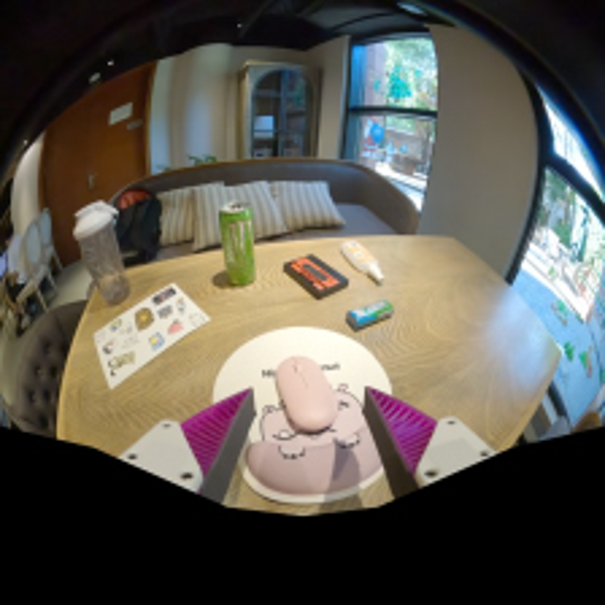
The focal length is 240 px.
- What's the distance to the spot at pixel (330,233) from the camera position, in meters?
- Approx. 1.132 meters.
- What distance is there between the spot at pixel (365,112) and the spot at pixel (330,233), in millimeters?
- Approx. 1546 millimeters.
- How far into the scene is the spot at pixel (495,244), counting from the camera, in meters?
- Approx. 0.866 meters.
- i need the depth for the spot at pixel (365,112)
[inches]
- Approx. 62.1 inches.
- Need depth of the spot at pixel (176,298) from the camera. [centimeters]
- Approx. 40.3 centimeters.
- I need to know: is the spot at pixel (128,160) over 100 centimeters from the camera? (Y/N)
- Y.
